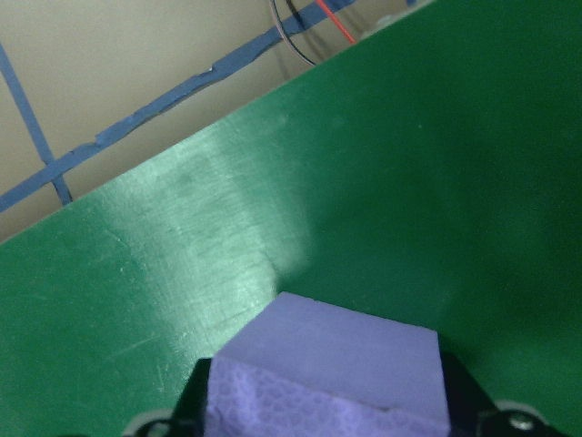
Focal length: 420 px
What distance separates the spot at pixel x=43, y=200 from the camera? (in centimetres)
28 cm.
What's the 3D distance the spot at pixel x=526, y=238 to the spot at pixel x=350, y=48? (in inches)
3 in.
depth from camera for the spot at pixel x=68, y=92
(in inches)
10 in.
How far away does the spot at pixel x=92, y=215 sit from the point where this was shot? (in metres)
0.18 m.
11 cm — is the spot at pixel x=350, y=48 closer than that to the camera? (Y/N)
N.
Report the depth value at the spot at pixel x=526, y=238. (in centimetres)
14 cm.
